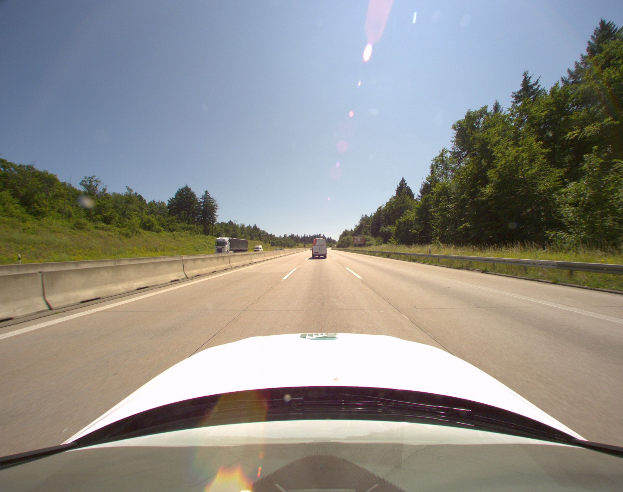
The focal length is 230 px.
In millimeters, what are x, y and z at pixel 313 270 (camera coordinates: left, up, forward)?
(177, -1644, 14818)

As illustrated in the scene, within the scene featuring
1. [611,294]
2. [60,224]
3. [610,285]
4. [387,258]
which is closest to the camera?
[611,294]

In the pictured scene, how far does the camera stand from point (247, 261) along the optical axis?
22248 millimetres

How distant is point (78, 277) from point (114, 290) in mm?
1153

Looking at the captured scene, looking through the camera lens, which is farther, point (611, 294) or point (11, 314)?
point (611, 294)

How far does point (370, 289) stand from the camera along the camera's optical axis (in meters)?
8.19

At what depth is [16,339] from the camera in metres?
3.95

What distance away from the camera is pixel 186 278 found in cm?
1185

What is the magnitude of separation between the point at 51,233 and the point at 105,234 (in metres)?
8.35

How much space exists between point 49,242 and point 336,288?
4027 centimetres

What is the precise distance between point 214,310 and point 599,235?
58.8 ft

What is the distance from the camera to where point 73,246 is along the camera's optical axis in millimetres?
31782

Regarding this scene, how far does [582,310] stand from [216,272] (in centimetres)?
1550

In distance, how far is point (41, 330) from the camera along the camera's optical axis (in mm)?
4389

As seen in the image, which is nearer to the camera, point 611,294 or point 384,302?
point 384,302

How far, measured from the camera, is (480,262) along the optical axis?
1429 cm

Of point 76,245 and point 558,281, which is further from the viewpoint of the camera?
point 76,245

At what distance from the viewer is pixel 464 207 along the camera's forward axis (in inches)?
1285

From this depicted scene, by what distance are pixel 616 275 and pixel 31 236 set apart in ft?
161

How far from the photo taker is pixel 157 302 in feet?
21.3

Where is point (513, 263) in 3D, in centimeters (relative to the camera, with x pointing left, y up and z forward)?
(-961, -89, 1133)

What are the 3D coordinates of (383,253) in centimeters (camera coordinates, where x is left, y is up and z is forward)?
(-1006, -130, 3444)

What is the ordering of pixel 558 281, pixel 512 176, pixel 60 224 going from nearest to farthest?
pixel 558 281 < pixel 512 176 < pixel 60 224
